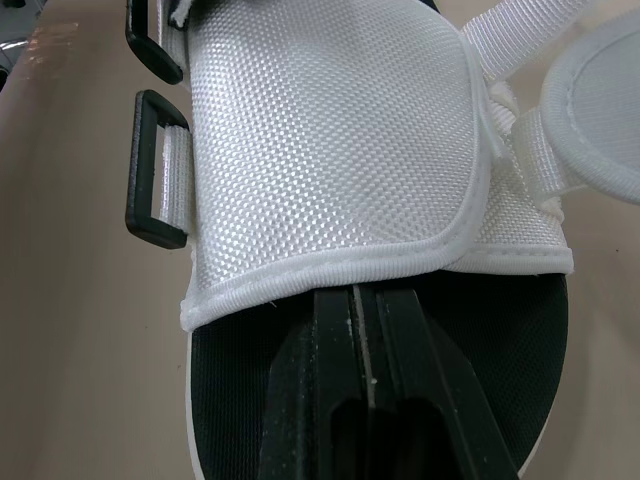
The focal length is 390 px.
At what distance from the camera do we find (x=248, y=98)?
92 millimetres

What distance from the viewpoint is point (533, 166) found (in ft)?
0.35

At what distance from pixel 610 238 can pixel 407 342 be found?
0.463ft

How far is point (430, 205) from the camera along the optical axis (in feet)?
0.29

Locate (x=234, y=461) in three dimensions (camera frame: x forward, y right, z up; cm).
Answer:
(8.8, -2.0, -5.0)

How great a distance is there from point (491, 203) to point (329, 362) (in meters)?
0.07

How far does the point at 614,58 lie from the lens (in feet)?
0.30

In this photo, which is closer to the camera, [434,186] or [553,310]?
[434,186]

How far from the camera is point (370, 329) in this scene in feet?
0.21

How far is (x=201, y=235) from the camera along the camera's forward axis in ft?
0.30

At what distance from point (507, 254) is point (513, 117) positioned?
5.4cm

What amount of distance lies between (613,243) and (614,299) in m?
0.03

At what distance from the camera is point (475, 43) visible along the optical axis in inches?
5.05

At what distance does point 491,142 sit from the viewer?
10.7cm

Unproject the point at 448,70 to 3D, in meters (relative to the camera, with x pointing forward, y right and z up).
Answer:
(0.112, 0.037, 0.049)

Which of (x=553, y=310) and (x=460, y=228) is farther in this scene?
(x=553, y=310)

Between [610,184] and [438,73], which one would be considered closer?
[610,184]

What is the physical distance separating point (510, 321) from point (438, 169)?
0.05m

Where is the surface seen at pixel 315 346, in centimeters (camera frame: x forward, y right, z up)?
(6.3, -0.1, -1.7)

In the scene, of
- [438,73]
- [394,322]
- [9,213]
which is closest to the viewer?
[394,322]

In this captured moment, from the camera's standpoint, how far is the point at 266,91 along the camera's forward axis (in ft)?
0.30

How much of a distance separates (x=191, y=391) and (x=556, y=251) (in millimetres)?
104

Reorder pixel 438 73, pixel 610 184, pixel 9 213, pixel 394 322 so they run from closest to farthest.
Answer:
pixel 394 322, pixel 610 184, pixel 438 73, pixel 9 213
